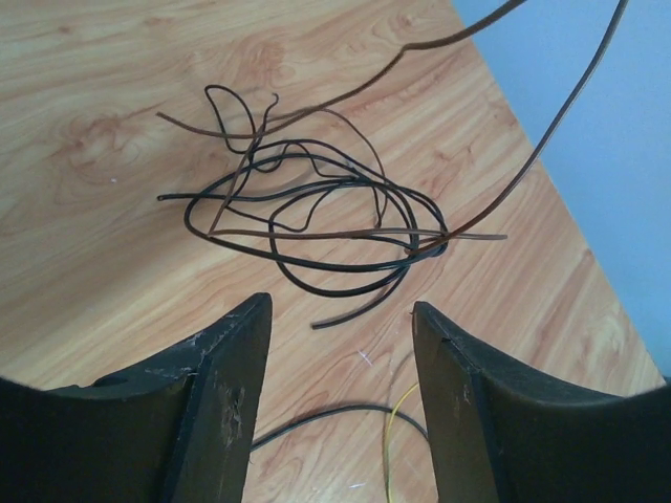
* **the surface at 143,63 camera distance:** 21.7 centimeters
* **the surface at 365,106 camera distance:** 30.2 centimeters
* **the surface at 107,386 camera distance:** 6.6 centimeters
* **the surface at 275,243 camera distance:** 23.7 centimeters
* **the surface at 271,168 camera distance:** 24.6 centimeters
